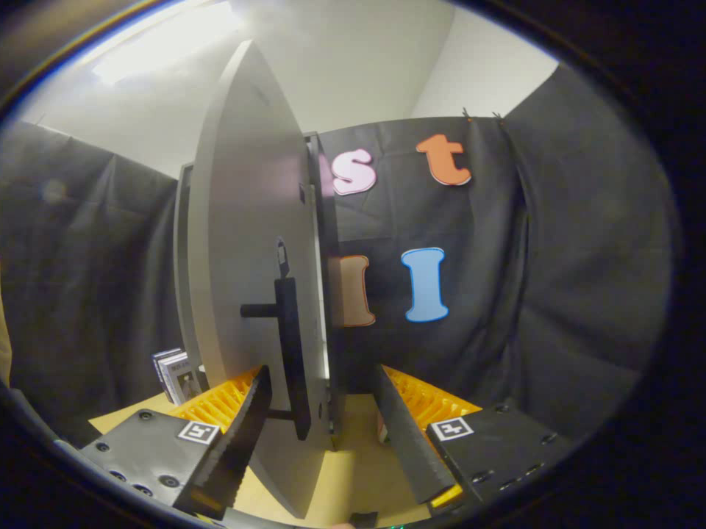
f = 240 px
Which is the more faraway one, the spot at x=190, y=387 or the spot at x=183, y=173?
spot at x=190, y=387

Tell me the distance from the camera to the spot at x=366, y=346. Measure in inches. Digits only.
34.0

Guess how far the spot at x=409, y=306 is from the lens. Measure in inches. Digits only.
32.4

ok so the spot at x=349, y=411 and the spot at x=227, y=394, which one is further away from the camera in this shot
spot at x=349, y=411

